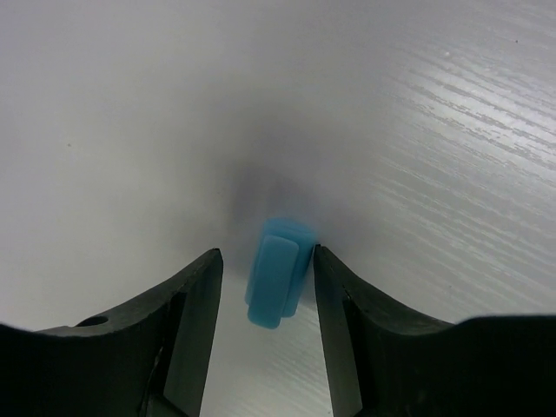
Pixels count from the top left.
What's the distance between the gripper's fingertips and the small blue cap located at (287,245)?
0.5 inches
